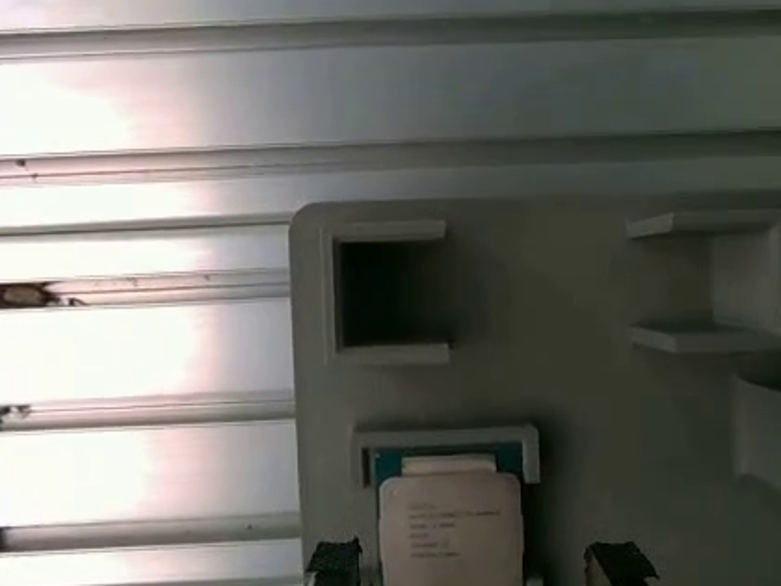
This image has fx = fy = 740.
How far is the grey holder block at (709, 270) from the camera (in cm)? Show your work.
True size: about 3.8 cm
Edge pixels: (708, 213), (711, 352)
Apparent size = sqrt((711 - 708)^2 + (352 - 213)^2) = 139 px
Distance = focal length * true size / apparent size = 740 * 3.8 / 139 = 20.2 cm
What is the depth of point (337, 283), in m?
0.197
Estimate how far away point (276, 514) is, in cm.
24.2
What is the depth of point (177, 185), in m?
0.236
